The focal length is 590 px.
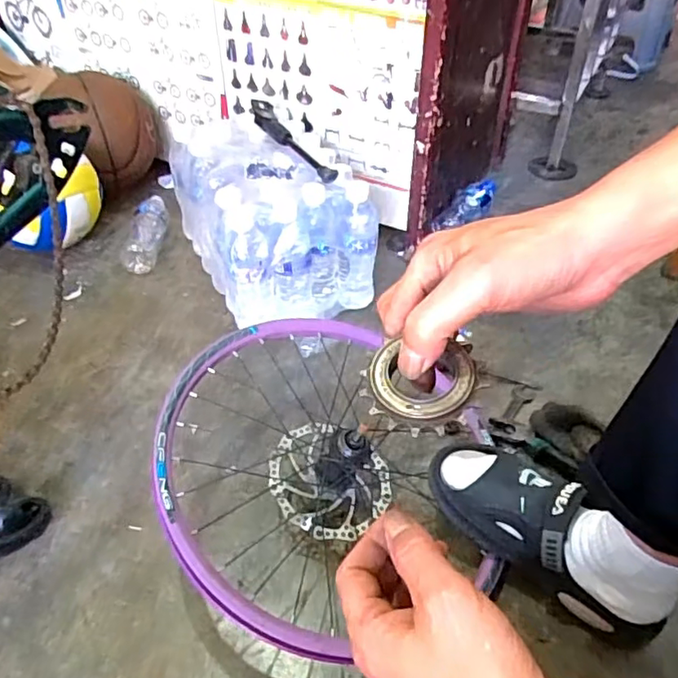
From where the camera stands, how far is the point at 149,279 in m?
1.05

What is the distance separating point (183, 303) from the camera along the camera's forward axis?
1.00m

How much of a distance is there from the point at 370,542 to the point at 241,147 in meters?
0.79

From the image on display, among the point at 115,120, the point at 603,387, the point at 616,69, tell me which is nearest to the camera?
the point at 603,387

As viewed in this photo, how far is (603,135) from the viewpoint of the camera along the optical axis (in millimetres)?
1505

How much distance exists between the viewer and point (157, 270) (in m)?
1.07

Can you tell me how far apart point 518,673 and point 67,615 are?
554mm

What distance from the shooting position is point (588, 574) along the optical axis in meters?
0.58

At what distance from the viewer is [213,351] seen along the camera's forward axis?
71.1 cm

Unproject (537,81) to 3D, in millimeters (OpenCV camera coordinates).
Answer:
(582, -757, 1738)

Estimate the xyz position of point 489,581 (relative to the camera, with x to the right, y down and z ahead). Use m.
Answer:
(0.162, 0.262, 0.634)

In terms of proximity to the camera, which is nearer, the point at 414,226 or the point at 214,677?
the point at 214,677

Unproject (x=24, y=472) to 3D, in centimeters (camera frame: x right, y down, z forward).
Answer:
(-40.6, 17.3, 76.0)

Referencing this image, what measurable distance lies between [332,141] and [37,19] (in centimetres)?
72.9

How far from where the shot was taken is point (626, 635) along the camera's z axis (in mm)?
599

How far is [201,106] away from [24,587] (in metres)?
0.92

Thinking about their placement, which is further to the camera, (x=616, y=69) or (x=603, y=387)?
(x=616, y=69)

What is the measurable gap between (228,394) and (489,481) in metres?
0.40

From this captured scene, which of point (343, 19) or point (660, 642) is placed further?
point (343, 19)

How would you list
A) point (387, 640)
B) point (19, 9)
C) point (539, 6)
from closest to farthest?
point (387, 640)
point (19, 9)
point (539, 6)

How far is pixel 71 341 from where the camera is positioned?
0.93 m

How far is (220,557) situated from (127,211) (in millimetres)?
807

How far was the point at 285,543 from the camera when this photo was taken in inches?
27.24
